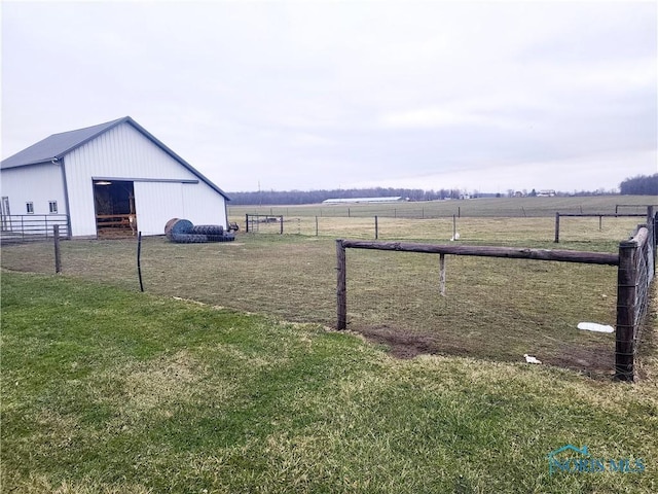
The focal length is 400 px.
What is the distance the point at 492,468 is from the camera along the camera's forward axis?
2477 mm

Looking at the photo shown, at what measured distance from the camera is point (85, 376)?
12.6 ft

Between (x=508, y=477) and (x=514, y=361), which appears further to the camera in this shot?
(x=514, y=361)

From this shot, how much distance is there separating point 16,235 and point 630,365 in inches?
1006

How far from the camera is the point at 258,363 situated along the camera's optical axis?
161 inches

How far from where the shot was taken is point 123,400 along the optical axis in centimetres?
340

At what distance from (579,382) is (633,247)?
1281 millimetres

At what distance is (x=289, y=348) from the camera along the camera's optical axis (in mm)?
4488

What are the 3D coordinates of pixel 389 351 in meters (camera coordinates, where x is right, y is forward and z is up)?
(0.67, 4.49, -1.16)

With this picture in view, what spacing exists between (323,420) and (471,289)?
5.69m

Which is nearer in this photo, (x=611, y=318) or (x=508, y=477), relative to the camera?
(x=508, y=477)

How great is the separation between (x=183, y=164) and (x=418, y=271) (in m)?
17.8

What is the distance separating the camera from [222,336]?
4.92m

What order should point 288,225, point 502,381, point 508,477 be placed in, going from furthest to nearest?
point 288,225, point 502,381, point 508,477

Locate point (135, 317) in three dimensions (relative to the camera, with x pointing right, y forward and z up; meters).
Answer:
(-2.74, 5.71, -1.00)

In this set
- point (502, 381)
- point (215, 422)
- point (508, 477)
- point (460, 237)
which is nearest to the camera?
point (508, 477)

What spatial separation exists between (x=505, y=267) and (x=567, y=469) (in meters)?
8.76

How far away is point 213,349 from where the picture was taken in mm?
4496

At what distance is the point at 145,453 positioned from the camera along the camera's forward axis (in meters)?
2.69

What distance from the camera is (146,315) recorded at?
581 cm

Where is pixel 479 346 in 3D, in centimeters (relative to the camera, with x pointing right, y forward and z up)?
(176, 472, -116)

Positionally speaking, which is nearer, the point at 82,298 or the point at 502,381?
the point at 502,381

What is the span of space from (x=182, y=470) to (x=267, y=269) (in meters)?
8.46
